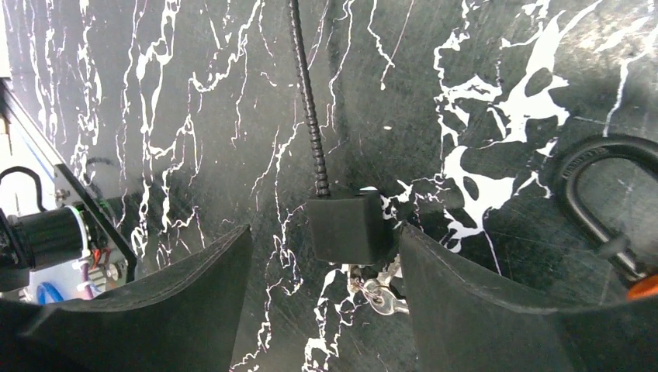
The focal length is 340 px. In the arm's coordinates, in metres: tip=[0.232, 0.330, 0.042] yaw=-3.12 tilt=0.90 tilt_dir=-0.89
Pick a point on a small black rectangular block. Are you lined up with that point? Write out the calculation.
Small black rectangular block: at (348, 225)
Going straight down, the gripper lands at: (324, 224)
Offset right in the picture: about 0.013 m
Offset up in the picture: about 0.002 m
Picture right, in the arm's axes = (cos(yaw), sin(yaw)) = (cos(-3.12), sin(-3.12)) = (-1.000, -0.022)
Picture up, in the arm's axes = (-sin(yaw), cos(yaw)) = (0.022, -1.000)
Move = offset right * picture right + offset up * picture up = 0.013 * (-1.000, -0.022) + 0.002 * (0.022, -1.000) = (-0.013, -0.002) m
New position = tip + move = (0.232, 0.330) + (-0.013, -0.002) = (0.219, 0.328) m
Distance to move = sqrt((-0.013)^2 + (-0.002)^2) = 0.013 m
Lined up (within 0.02 m)? 0.013 < 0.02, so yes
